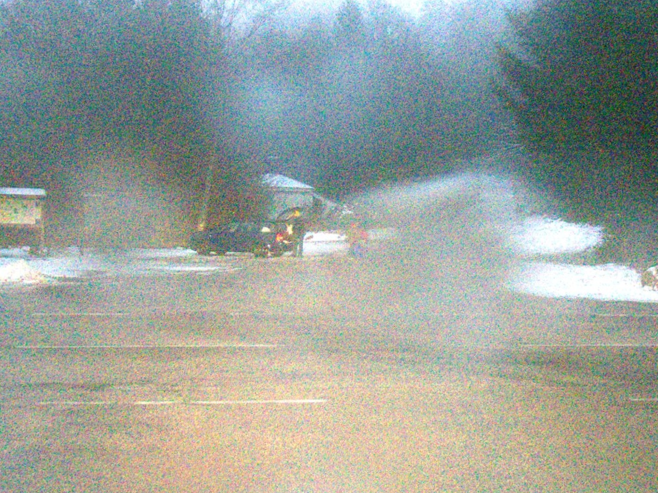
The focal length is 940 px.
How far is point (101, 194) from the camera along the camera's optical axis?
116ft

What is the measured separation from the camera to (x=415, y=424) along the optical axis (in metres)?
6.98

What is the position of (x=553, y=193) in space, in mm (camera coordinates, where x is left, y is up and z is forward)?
(-8966, 2013, 37194)

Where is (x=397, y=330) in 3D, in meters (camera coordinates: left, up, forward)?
(-0.93, -1.07, 12.62)

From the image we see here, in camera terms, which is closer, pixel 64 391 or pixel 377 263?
pixel 64 391

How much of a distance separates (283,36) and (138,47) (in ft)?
23.6

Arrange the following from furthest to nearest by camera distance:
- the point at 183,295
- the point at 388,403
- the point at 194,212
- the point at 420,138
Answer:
the point at 420,138 → the point at 194,212 → the point at 183,295 → the point at 388,403

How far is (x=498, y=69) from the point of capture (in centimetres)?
3830

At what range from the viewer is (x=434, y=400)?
25.5ft

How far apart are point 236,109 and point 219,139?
528 centimetres

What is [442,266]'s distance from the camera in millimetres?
31965

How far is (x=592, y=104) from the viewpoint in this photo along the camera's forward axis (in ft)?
113

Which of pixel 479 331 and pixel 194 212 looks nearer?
pixel 479 331

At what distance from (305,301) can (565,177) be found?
20.8 metres

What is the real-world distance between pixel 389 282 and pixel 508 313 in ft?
25.6

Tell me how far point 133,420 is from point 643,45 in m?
30.2

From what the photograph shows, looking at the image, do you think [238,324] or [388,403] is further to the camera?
[238,324]

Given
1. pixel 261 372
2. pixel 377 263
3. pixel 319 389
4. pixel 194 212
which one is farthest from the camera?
pixel 194 212

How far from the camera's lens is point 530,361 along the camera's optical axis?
9924 millimetres

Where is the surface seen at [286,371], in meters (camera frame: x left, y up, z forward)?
(0.41, -1.17, 9.20)

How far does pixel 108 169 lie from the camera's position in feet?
118

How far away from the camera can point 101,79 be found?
33535 millimetres

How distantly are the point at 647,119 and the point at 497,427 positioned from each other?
3046 cm
